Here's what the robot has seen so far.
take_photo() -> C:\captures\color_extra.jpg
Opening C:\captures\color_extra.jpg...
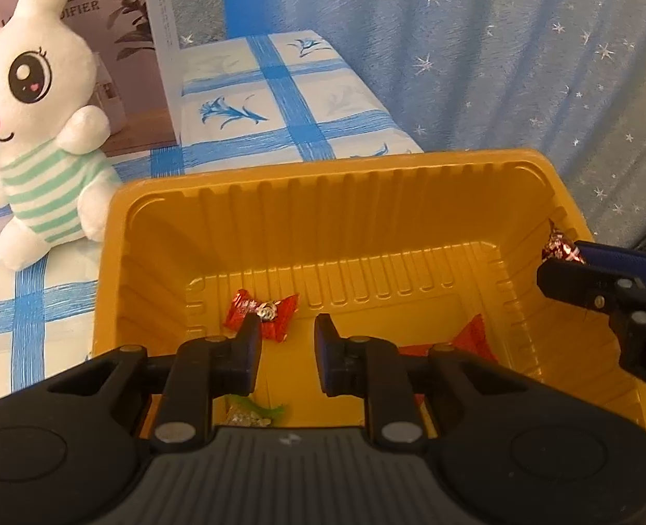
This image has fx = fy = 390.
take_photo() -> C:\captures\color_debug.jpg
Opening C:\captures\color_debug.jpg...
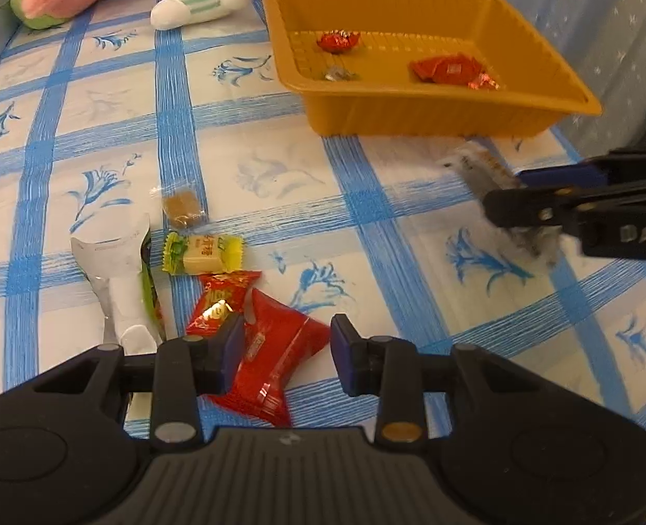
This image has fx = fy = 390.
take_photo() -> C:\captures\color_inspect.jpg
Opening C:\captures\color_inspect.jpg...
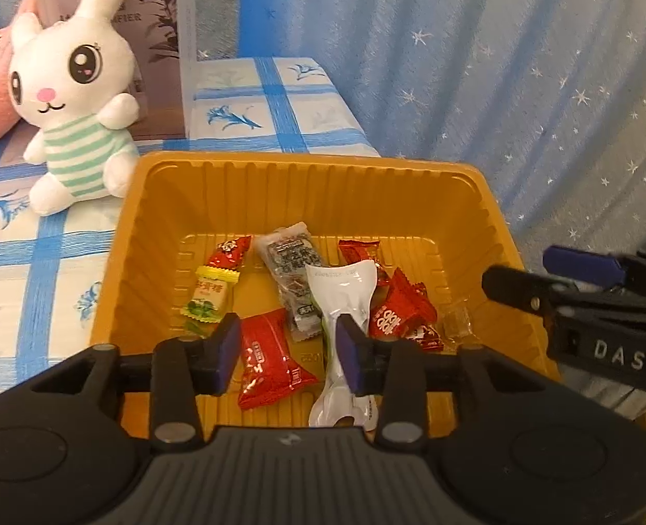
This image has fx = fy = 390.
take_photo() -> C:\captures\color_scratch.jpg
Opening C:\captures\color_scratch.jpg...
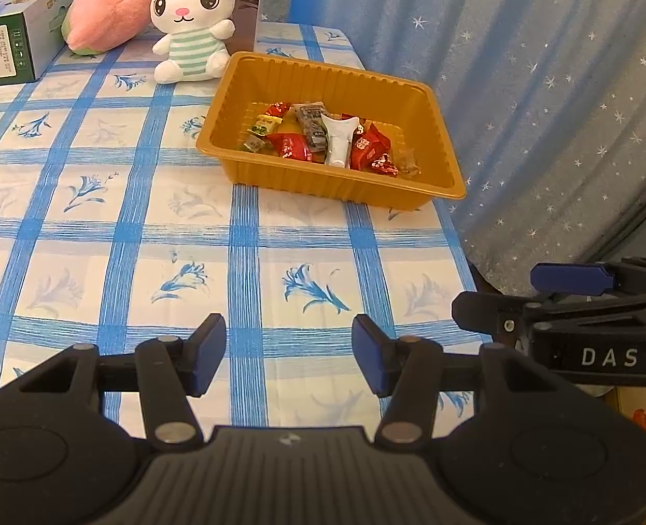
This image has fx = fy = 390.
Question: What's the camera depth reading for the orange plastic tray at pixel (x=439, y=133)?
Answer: ~43.3 cm

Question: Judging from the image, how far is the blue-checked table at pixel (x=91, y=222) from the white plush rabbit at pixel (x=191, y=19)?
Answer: ~30.1 cm

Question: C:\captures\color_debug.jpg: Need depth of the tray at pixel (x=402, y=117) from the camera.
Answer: ~25.9 cm

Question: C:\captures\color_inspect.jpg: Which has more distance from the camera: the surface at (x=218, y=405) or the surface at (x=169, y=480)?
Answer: the surface at (x=218, y=405)

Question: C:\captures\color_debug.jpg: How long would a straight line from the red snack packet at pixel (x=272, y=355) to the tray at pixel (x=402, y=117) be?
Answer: ~18.7 cm

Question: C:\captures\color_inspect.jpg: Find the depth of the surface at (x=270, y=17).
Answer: ~48.4 cm

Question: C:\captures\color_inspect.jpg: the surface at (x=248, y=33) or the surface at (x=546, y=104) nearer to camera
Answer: the surface at (x=248, y=33)

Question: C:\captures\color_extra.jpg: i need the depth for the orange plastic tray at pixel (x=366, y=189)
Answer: ~21.5 cm

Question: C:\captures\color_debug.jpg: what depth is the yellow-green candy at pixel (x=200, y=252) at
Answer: ~20.5 cm

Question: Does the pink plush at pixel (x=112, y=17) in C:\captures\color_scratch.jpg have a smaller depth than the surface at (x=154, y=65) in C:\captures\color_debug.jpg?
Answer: no

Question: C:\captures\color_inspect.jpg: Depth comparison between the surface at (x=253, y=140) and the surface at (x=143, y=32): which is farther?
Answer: the surface at (x=253, y=140)

